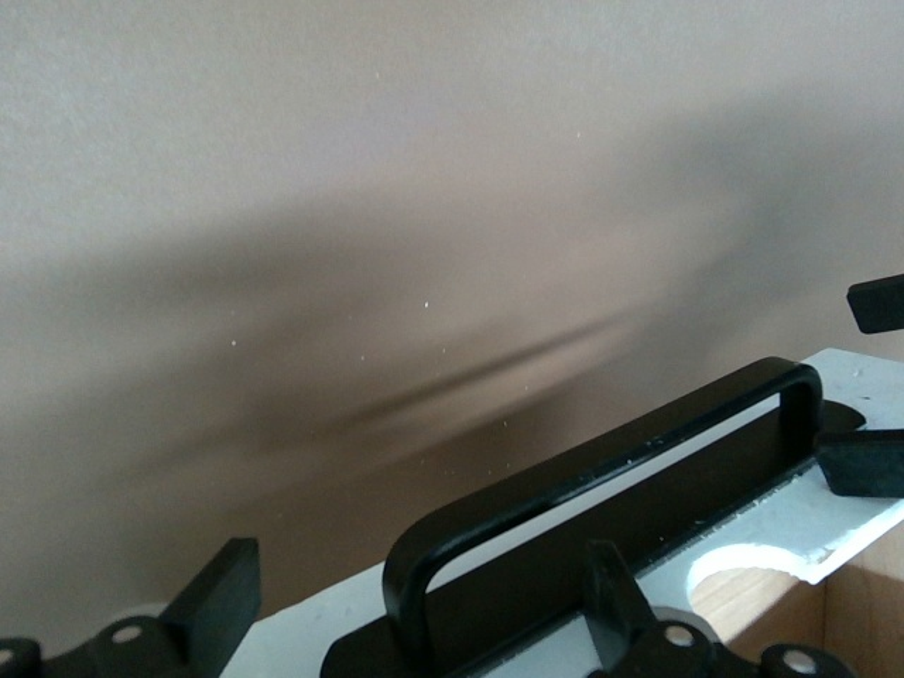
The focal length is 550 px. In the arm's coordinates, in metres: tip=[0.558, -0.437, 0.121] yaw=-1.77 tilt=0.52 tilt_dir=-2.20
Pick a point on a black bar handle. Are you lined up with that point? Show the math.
Black bar handle: pixel (475, 519)
Going straight down, the gripper lands at: (318, 406)
Error right in the image ≈ 0.009 m
Error up in the image ≈ 0.019 m (measured parallel to the ground, though from here the point appears below the landing spot)
Image right, in the arm's axes = (cos(yaw), sin(yaw)) = (cos(-1.77), sin(-1.77)) = (-0.198, -0.980)
Image up, in the arm's axes = (-sin(yaw), cos(yaw)) = (0.980, -0.198)
Move = error right × image right + error up × image up = 0.009 × (-0.198, -0.980) + 0.019 × (0.980, -0.198) = (0.017, -0.013) m
Target = tip + move = (0.558, -0.437) + (0.017, -0.013) = (0.575, -0.450) m
Length of the move = √(0.017² + (-0.013)²) = 0.021 m
Lined up (within 0.02 m)? 0.021 ≥ 0.02, so no
